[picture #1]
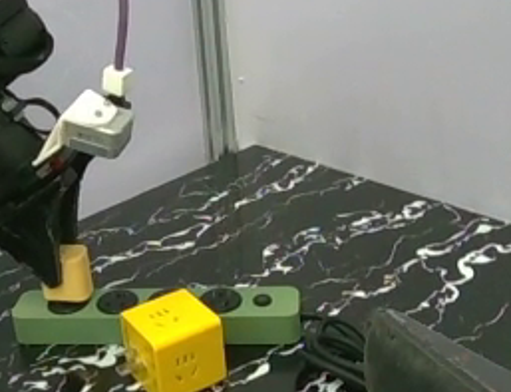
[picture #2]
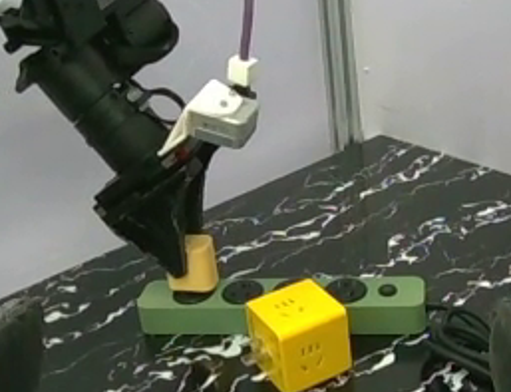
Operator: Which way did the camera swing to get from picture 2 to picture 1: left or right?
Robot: Right.
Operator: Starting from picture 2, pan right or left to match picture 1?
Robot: Right.
